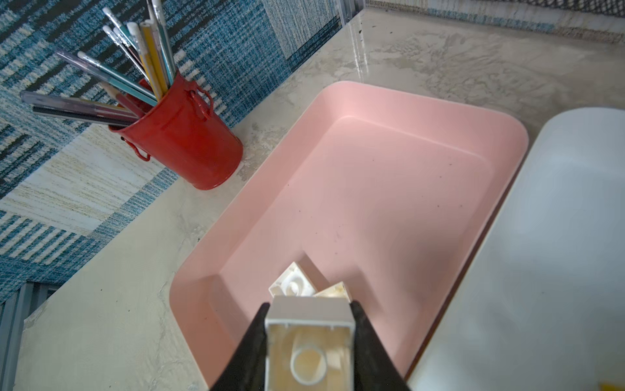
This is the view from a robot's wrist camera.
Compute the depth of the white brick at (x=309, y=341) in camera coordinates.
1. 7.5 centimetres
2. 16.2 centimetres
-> 1
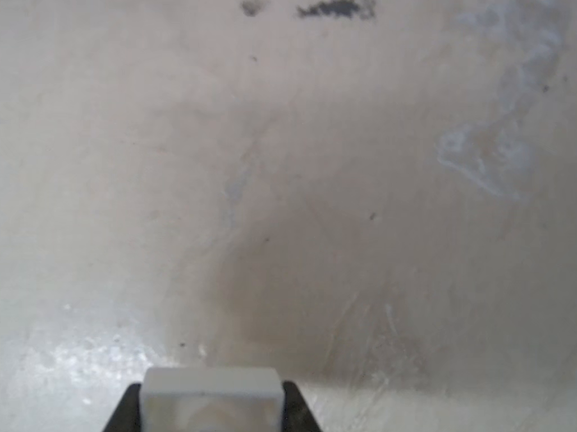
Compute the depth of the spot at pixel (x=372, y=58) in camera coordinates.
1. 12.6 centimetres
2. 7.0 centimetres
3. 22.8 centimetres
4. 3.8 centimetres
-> 1
